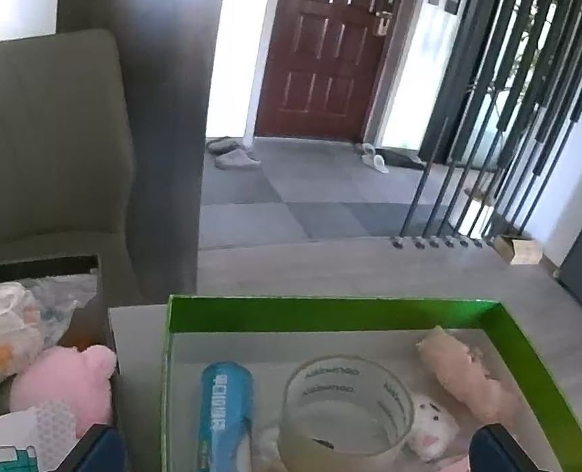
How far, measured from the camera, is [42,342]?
144 millimetres

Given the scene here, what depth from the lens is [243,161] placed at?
95.11 inches

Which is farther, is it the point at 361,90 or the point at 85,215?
the point at 361,90

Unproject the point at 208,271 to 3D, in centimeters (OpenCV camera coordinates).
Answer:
(-31.8, 13.1, 156.2)

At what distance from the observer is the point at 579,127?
70.01 inches

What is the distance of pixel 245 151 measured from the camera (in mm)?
2530

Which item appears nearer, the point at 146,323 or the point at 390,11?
the point at 146,323

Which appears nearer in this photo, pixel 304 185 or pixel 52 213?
pixel 52 213

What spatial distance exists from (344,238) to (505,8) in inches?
53.33

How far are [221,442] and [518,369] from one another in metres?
0.24

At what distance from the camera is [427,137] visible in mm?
2967

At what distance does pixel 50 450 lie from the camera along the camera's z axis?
4.40 inches

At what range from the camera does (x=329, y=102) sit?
2833 mm

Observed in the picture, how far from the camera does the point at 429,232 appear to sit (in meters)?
2.09

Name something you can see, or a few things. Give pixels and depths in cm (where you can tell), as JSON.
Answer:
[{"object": "pink plush pig", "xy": [67, 386], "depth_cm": 13.3}, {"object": "blue tube", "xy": [221, 446], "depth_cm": 21.2}, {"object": "green-rimmed box", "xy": [329, 312], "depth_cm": 28.5}, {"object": "black box", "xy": [33, 269]}, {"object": "clear tape roll", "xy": [345, 426]}]

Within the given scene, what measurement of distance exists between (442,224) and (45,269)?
206.2 cm

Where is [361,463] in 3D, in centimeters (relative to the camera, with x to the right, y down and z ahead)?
(3.7, 11.8, 19.0)

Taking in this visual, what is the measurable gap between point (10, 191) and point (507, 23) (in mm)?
1926
